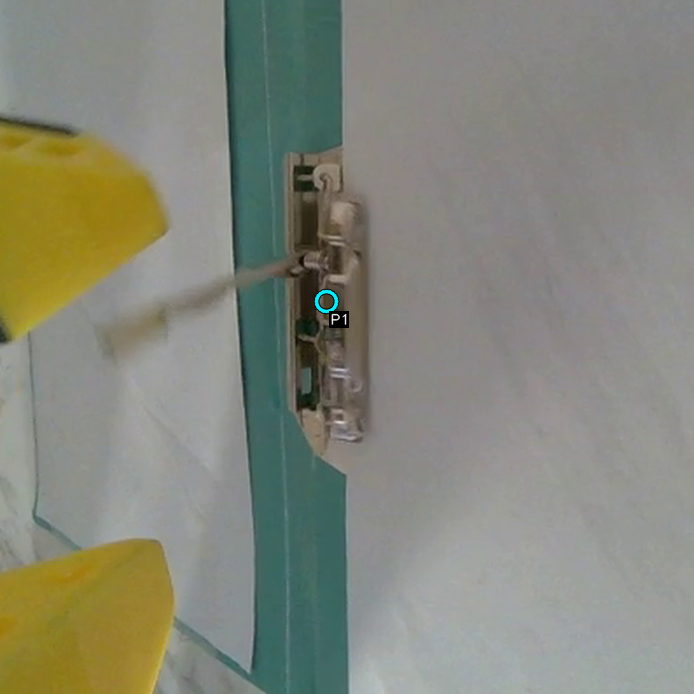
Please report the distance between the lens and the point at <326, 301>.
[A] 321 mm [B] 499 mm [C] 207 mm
[C] 207 mm
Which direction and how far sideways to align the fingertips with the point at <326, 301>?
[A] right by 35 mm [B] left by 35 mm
[B] left by 35 mm
